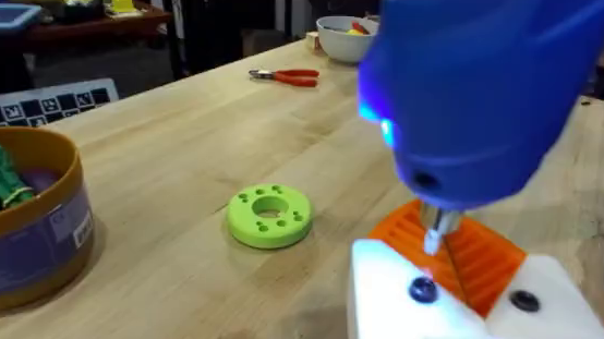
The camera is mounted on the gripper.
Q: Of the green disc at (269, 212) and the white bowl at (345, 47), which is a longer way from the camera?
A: the white bowl
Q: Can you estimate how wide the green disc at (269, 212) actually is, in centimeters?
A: ~8.5 cm
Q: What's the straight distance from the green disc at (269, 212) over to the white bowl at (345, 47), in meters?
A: ~0.525 m
